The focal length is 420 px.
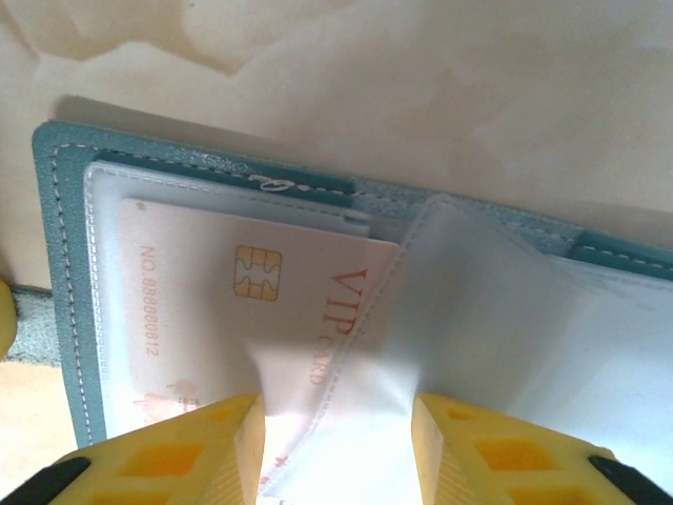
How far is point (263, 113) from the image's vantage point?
7.4 cm

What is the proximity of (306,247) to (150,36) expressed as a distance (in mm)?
45

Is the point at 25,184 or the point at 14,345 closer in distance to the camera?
the point at 25,184

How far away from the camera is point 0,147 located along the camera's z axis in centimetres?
7.9

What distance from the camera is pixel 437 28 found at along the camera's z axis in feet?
0.22

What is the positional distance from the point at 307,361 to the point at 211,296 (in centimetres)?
2.5

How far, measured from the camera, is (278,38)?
0.07 metres

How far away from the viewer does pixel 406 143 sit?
7.4cm

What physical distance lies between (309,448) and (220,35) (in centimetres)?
9.4

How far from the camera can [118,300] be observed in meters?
0.09

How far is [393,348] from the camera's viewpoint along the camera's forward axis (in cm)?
9.0

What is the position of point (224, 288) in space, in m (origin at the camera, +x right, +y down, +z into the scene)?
(-0.023, 0.007, 0.086)

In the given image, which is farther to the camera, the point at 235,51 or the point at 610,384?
the point at 610,384

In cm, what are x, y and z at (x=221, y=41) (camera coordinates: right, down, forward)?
(-1.9, -3.6, 6.9)

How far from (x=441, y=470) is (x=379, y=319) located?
0.100 feet

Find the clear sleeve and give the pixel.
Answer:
[495,315]

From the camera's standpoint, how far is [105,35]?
0.227 ft

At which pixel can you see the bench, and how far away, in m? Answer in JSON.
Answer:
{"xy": [421, 84], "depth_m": 0.070}
